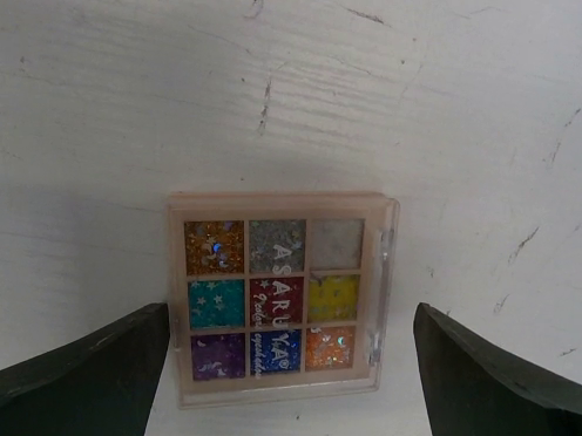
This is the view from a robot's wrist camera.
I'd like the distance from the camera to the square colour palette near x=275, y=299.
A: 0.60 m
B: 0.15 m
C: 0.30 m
B
